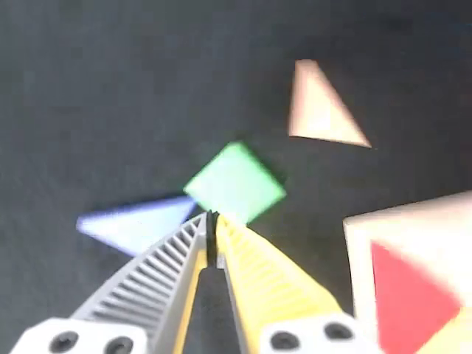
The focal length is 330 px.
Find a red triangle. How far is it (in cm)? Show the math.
Position in the image: (415, 307)
Opposite edges: (376, 299), (449, 292)
Size in pixels = sqrt((449 - 376)^2 + (299 - 292)^2) = 73 px
Actual size: about 4.1 cm
Distance = focal length * actual size / size in pixels = 330 * 4.1 / 73 = 18.5 cm
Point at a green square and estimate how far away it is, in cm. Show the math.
Position in the image: (234, 187)
Opposite edges: (209, 163), (258, 214)
Size in pixels = sqrt((258 - 209)^2 + (214 - 163)^2) = 71 px
Actual size: about 3.6 cm
Distance = focal length * actual size / size in pixels = 330 * 3.6 / 71 = 16.7 cm
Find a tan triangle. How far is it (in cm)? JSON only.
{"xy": [320, 116], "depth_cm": 15.5}
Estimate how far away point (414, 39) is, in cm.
15.0
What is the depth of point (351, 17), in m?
0.148
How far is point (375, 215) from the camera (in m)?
0.174
